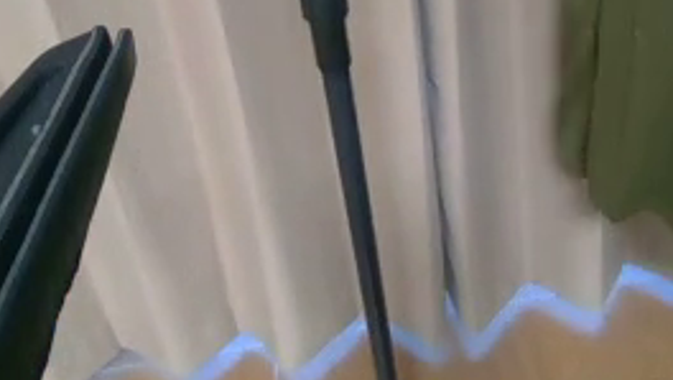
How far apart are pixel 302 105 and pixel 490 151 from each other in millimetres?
233

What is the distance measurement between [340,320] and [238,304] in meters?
0.15

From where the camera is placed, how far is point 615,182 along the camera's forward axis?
807mm

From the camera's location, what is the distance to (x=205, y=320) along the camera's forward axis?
118.2 cm

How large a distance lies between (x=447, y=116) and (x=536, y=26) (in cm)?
13.7

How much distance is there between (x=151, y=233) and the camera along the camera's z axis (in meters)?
1.03

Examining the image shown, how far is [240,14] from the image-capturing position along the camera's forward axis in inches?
32.01

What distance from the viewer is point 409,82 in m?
0.86

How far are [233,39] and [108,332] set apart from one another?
59.9cm

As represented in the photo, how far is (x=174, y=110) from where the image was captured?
3.063 feet

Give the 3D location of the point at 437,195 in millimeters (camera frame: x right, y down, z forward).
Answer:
(121, 4, 999)

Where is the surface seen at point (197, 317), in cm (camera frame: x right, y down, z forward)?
(-19.1, 17.1, 116.8)

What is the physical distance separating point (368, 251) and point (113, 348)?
0.72 meters

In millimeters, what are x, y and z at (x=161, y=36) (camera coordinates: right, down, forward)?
(-183, -162, 857)

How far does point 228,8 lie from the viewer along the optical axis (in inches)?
31.50

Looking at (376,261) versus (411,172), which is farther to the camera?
(411,172)

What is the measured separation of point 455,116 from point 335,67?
0.39 metres

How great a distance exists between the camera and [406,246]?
1067mm

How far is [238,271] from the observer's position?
113.2cm
